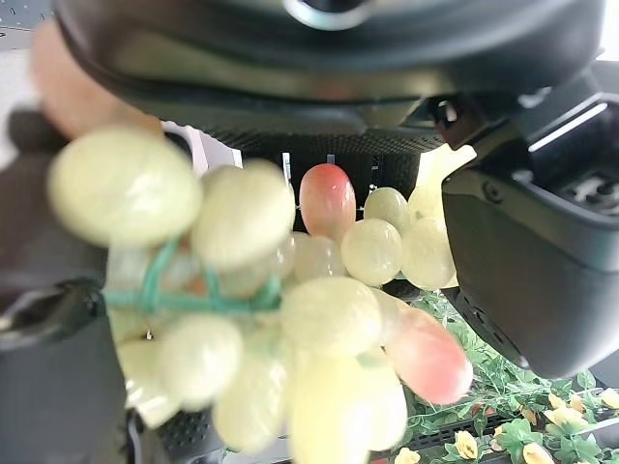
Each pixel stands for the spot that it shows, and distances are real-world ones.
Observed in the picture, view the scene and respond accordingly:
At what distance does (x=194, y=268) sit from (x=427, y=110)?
66 mm

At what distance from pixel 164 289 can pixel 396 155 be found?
0.290ft

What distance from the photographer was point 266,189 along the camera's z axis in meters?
0.074

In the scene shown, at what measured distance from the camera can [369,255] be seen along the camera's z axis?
0.322 feet

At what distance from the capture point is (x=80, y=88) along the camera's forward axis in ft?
0.181

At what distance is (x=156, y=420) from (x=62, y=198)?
61mm

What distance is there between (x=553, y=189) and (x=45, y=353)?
0.094 metres

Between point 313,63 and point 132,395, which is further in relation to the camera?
point 132,395

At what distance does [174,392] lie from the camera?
75 mm

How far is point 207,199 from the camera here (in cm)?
7.3

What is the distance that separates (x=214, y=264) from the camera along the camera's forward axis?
0.243ft

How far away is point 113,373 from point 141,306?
0.053 feet

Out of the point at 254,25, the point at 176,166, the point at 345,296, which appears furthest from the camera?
the point at 345,296

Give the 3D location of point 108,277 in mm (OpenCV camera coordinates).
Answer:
(-51, 8, 70)

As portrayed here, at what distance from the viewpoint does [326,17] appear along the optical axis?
0.042 meters

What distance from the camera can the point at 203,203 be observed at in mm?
73

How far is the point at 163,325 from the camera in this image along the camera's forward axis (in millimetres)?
77

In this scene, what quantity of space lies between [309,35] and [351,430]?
0.301ft

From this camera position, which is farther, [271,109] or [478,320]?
[478,320]

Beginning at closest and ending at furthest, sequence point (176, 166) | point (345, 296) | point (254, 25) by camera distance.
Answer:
point (254, 25) < point (176, 166) < point (345, 296)

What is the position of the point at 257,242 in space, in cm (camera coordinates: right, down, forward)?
(-1.7, 0.0, 7.4)

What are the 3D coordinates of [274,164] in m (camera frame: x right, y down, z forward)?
(-0.020, -0.030, 0.116)
